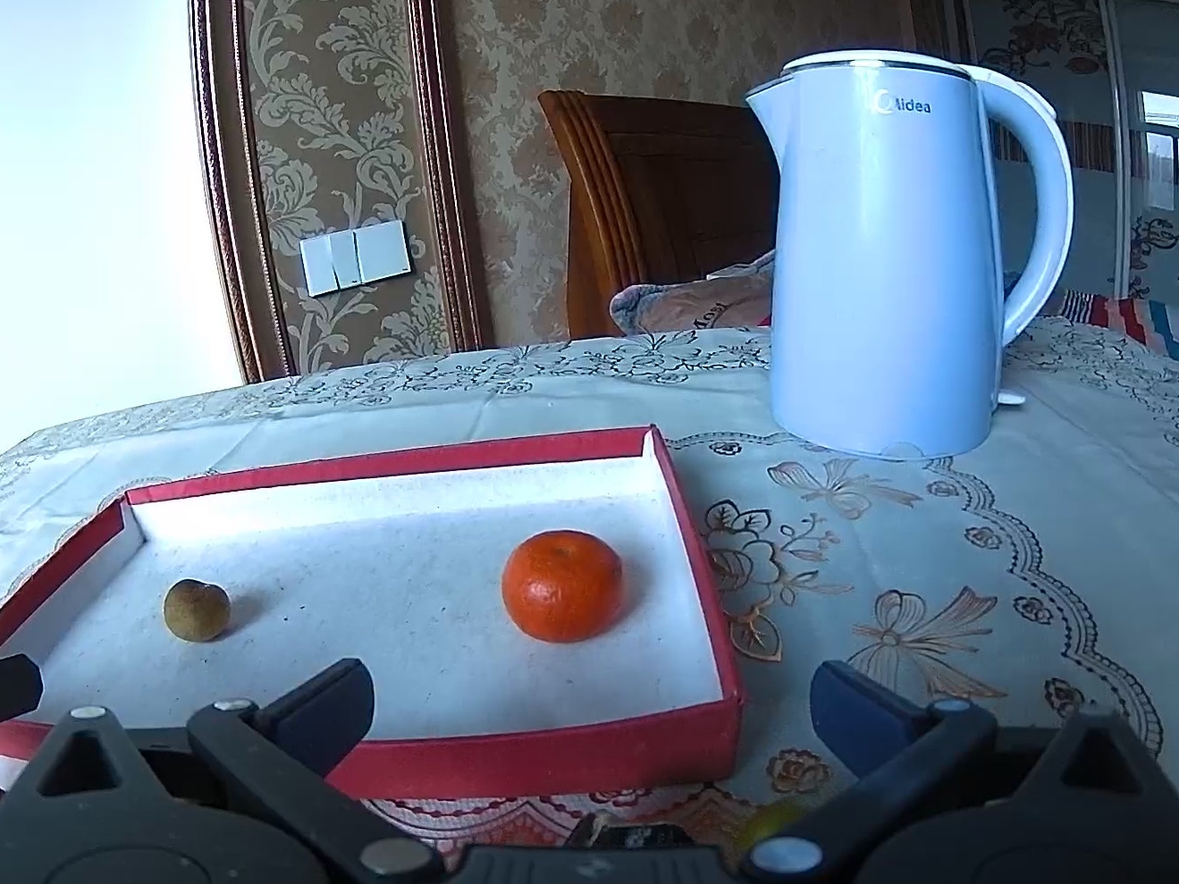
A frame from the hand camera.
Operator: To separate the pale blue electric kettle at pixel (880, 249) from the orange at pixel (562, 585) by inserting the gripper between them, on which side of the orange at pixel (562, 585) does it enter in the image, right or left?
Robot: right
Operator: To push the pale blue electric kettle at pixel (880, 249) off the farther of the photo's left and right edges, which side of it do I poke, right or left?
Robot: right
Operator: Moving the center of a region of interest from the orange at pixel (562, 585) over to the brown fruit at pixel (196, 610), is the horizontal move to the left or right?
Robot: left
